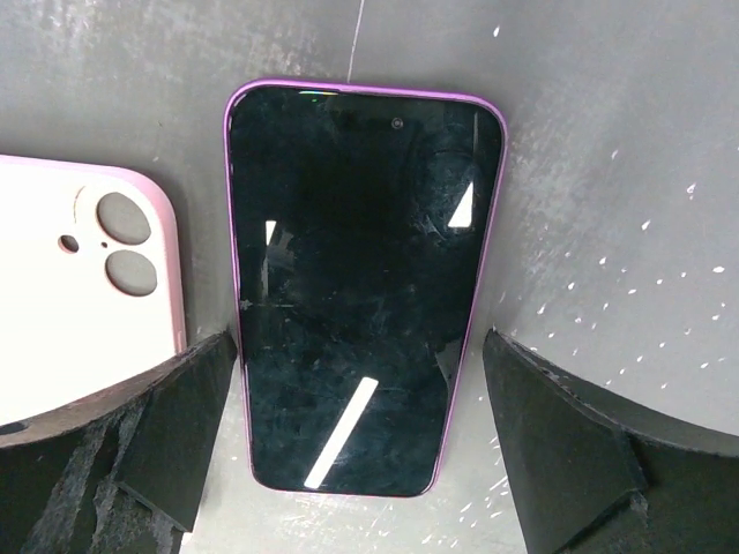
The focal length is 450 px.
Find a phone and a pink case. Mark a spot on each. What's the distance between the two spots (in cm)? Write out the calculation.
Phone: pixel (365, 283), depth ≈ 13.2 cm
Pink case: pixel (81, 289), depth ≈ 14.1 cm
Gap in the image plane ≈ 8.9 cm
Depth gap = 14.1 - 13.2 = 0.9 cm
Total distance = sqrt(gap in the image plane^2 + depth gap^2) = sqrt(8.9^2 + 0.9^2) = 8.9 cm
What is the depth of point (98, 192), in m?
0.126
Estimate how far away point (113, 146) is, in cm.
12.1
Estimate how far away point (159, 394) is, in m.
0.096
